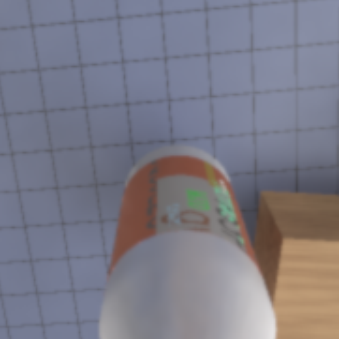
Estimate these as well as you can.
Query: The block at <332, 272> to the bottle at <188, 334>, how far?
Result: around 10.0 centimetres
Query: How far away does the bottle at <188, 334> sit from the point where this was shot?
Result: around 13.0 centimetres
Query: From the camera, how far is the spot at <317, 223>?
Result: around 22.2 centimetres
Query: Which of the spot at <154, 278> and the spot at <133, 191> is at the greater distance from the camera?
Result: the spot at <133, 191>
Query: How far is the spot at <154, 278> located from the spot at <71, 130>?
Result: around 11.6 centimetres
Query: Check whether the distance from the camera to the block at <332, 272> is below 50 centimetres. (yes/no)
Result: yes
Query: distance the spot at <133, 191> and the spot at <317, 223>
Result: around 7.4 centimetres
